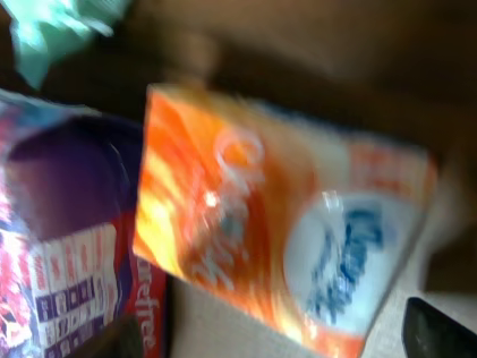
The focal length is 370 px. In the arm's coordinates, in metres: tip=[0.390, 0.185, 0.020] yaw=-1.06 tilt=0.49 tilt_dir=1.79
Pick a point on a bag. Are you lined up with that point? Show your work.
Bag: at (283, 197)
Spot straight below the gripper: (266, 330)
Gap right in the image ≈ 0.005 m
Gap up in the image ≈ 0.037 m
Image right, in the arm's axes = (cos(yaw), sin(yaw)) = (cos(-1.06), sin(-1.06)) = (0.489, -0.872)
Image up, in the arm's axes = (-sin(yaw), cos(yaw)) = (0.872, 0.489)
Move = gap right × image right + gap up × image up = 0.005 × (0.489, -0.872) + 0.037 × (0.872, 0.489) = (0.035, 0.014) m
Goal = tip + move = (0.390, 0.185) + (0.035, 0.014) = (0.425, 0.199) m
Length of the move = √(0.035² + 0.014²) = 0.038 m
Lined up (within 0.02 m)? 0.038 ≥ 0.02, so no
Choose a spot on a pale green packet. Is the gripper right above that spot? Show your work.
Pale green packet: at (57, 26)
Spot straight below the gripper: (266, 330)
Gap right in the image ≈ -0.064 m
Gap up in the image ≈ 0.078 m
Image right, in the arm's axes = (cos(yaw), sin(yaw)) = (cos(-1.06), sin(-1.06)) = (0.489, -0.872)
Image up, in the arm's axes = (-sin(yaw), cos(yaw)) = (0.872, 0.489)
Move = gap right × image right + gap up × image up = -0.064 × (0.489, -0.872) + 0.078 × (0.872, 0.489) = (0.037, 0.094) m
Goal = tip + move = (0.390, 0.185) + (0.037, 0.094) = (0.427, 0.279) m
Length of the move = √(0.037² + 0.094²) = 0.101 m
Lined up (within 0.02 m)? 0.101 ≥ 0.02, so no
